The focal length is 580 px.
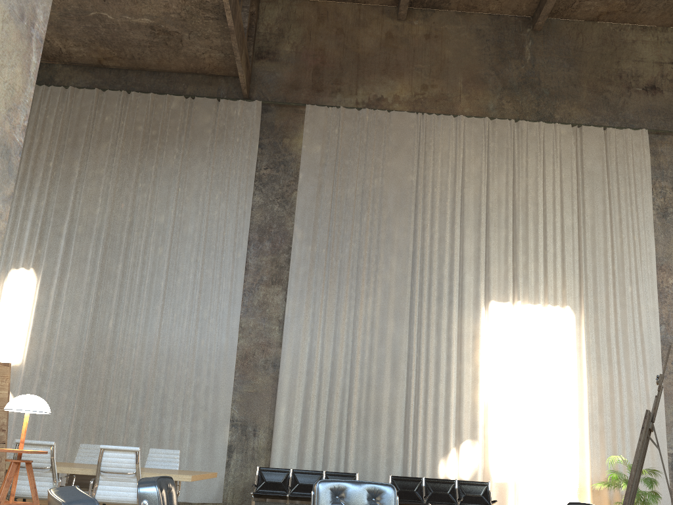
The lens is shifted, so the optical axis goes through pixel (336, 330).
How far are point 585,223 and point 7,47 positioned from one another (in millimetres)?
11446

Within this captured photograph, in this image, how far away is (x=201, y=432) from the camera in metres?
11.2

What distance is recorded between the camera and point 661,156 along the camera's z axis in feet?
42.6

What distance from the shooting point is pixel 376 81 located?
520 inches

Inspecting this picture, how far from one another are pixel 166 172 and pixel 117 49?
2.89 metres

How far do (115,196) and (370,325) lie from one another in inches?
239

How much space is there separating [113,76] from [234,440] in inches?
340

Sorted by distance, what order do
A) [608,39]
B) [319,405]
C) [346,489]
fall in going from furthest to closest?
[608,39], [319,405], [346,489]

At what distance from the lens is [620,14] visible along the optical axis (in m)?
13.5

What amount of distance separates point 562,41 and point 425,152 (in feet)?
14.9

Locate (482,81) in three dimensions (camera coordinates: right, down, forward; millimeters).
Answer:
(3344, -5712, 13269)

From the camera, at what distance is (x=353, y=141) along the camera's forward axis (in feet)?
41.5

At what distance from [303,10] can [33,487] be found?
13.3m

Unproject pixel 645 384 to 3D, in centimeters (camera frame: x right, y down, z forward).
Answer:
(624, 110, 1166)

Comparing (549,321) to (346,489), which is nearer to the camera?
(346,489)

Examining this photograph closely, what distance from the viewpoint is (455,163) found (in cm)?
1261

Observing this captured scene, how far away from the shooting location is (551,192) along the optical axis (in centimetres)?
1253

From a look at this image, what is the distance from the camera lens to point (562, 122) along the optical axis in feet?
43.0

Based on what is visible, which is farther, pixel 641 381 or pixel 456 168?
pixel 456 168

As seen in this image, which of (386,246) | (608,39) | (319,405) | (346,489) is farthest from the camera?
(608,39)

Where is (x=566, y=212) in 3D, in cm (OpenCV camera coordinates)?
(494, -253, 1241)

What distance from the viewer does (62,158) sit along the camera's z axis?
1245 cm

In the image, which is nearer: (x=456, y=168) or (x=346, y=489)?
(x=346, y=489)
